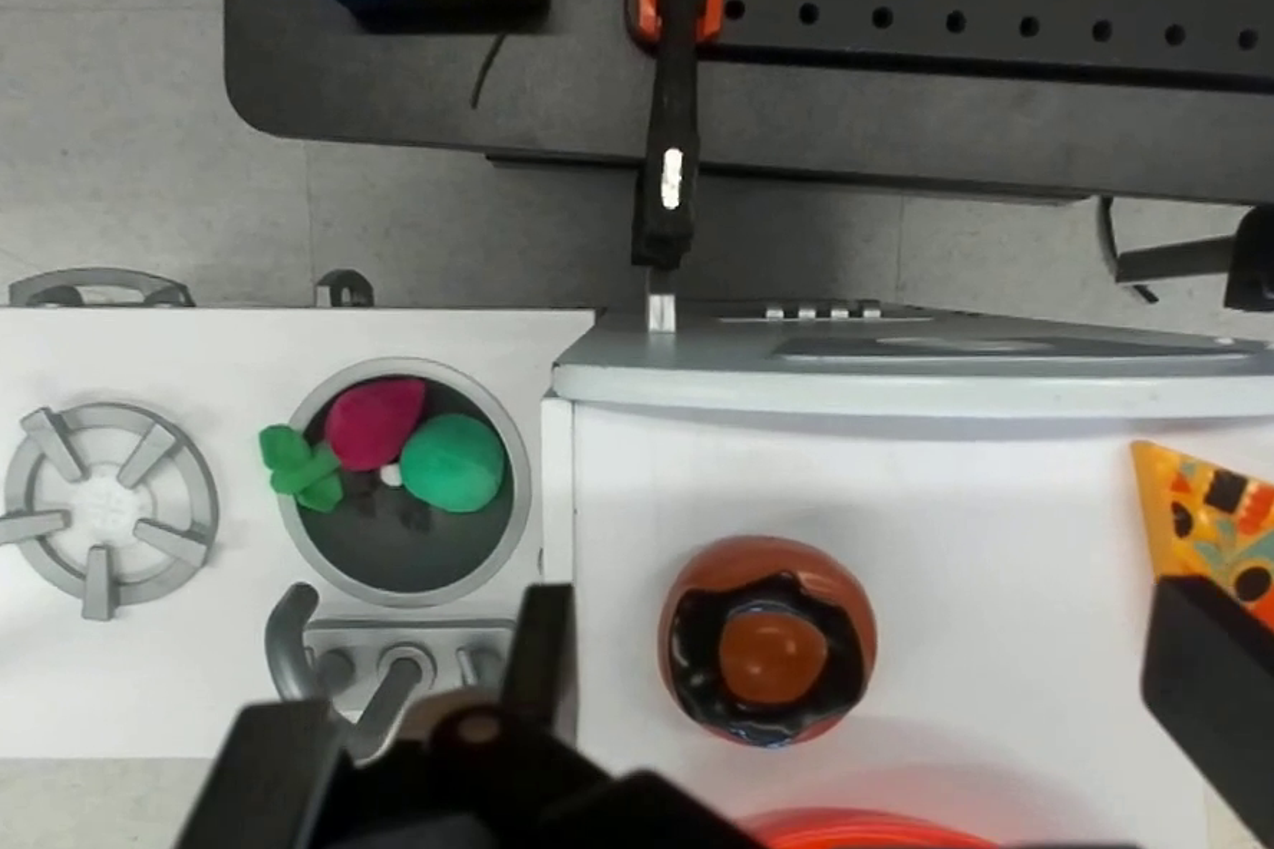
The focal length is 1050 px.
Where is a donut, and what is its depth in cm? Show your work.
Position in the image: (772, 650)
Edges: (663, 615), (872, 667)
Size in pixels = sqrt((872 - 663)^2 + (667 - 615)^2) = 215 px
Actual size: about 5.8 cm
Depth = focal length * actual size / size in pixels = 1050 * 5.8 / 215 = 28.3 cm
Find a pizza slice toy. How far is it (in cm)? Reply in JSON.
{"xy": [1257, 542], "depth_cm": 28.6}
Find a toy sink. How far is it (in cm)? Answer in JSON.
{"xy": [405, 542], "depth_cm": 72.0}
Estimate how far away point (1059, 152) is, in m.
0.384
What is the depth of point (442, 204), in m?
1.081
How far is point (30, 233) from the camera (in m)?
1.083
